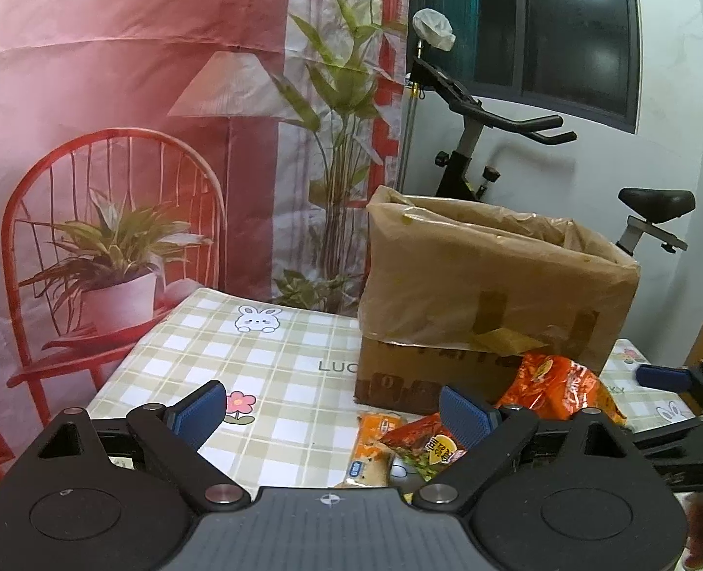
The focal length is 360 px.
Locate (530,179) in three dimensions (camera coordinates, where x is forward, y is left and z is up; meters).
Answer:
(1.181, -0.653, 0.389)

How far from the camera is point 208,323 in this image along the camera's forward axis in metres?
0.54

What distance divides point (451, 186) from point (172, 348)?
0.95 metres

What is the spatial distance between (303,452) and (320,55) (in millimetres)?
703

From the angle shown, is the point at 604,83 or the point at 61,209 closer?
the point at 61,209

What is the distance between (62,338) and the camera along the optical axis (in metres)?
0.45

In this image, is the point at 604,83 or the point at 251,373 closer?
the point at 251,373

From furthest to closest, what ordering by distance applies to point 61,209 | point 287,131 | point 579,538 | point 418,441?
point 287,131 → point 61,209 → point 418,441 → point 579,538

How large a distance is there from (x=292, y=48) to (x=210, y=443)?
66.7 centimetres

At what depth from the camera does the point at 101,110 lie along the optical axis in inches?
15.22

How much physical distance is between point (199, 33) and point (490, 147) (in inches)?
44.06

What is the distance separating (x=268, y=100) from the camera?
599 mm

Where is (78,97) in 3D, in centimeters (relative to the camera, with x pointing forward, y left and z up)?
(35.0, 37.3, 26.9)

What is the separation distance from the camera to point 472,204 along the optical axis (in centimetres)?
49.5

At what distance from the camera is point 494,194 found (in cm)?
129.1

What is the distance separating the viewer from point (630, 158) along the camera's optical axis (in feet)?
2.98

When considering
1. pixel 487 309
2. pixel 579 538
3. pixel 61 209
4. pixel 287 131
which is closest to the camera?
pixel 579 538

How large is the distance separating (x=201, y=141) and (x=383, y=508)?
2.002 ft

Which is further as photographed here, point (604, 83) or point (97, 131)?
point (604, 83)

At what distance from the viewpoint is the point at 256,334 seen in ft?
1.74

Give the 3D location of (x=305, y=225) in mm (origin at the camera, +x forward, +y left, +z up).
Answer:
(786, 100, 132)

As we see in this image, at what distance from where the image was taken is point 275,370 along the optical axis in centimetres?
45.9

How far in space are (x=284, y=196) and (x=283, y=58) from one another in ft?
0.92
